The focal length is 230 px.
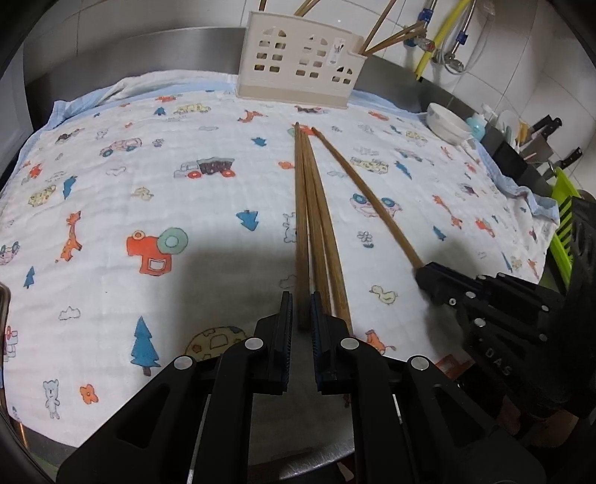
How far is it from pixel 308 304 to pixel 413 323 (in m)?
0.077

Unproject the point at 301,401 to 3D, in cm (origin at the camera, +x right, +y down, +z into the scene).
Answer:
(0.0, 8.2, 9.7)

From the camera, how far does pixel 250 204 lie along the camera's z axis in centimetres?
16.7

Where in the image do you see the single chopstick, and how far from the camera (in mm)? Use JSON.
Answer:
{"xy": [379, 211], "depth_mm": 197}

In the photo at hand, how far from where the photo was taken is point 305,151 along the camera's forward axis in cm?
22.5

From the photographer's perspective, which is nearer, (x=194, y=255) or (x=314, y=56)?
(x=194, y=255)

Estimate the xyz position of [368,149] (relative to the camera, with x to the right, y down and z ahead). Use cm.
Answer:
(8.6, -11.6, 26.6)

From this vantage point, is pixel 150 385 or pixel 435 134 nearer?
pixel 150 385

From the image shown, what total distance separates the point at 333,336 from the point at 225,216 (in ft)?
0.364

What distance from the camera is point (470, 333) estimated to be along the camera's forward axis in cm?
9.4

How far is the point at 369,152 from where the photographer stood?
26.3 cm

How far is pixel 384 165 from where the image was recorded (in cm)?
25.3

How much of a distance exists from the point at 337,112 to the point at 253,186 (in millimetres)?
239

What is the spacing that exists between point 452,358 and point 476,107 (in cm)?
72.8

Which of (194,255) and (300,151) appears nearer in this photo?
(194,255)

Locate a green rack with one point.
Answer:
(563,223)

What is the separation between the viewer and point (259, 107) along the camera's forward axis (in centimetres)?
27.6

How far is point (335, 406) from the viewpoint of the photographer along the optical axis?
9.8 centimetres

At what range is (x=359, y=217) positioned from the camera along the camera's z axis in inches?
7.36
